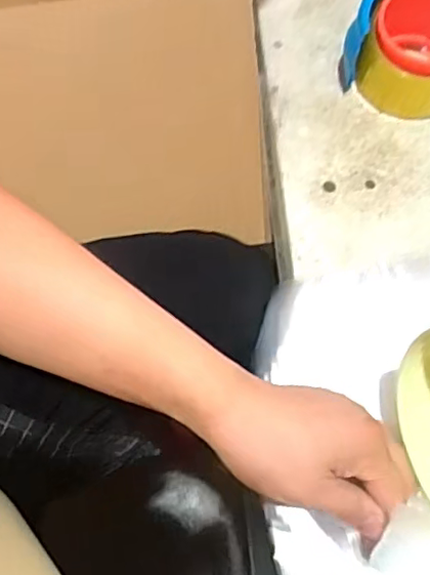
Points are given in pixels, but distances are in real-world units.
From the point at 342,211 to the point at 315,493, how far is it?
0.236 meters

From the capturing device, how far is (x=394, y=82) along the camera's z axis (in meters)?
0.517

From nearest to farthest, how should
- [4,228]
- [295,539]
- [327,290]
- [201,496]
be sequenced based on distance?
[4,228] < [295,539] < [327,290] < [201,496]

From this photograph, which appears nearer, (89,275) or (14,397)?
(89,275)

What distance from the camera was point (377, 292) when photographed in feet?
1.484

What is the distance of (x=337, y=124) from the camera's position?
0.524 metres

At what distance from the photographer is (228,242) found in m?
0.483

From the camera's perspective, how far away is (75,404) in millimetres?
420

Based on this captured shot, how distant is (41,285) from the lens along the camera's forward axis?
31.8cm

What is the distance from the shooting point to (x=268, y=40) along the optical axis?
55.7 cm

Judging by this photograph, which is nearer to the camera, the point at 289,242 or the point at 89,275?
the point at 89,275

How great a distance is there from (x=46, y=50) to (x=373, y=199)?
0.953 ft

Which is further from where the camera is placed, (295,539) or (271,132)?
(271,132)

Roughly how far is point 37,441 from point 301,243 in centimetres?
24.5

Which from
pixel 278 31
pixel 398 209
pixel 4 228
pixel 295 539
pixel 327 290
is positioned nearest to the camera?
pixel 4 228

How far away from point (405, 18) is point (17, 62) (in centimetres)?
30.7

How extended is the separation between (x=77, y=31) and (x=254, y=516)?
764mm

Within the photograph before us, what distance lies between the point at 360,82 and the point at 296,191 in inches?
4.32

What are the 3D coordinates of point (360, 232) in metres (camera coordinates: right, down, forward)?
(0.109, -0.040, 0.486)

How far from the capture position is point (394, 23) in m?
0.505

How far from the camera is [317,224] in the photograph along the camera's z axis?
0.485 m

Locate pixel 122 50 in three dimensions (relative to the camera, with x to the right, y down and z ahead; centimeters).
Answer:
(-7.8, -19.4, 52.6)

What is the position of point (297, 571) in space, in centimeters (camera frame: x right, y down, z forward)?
(5.2, 17.9, 37.7)
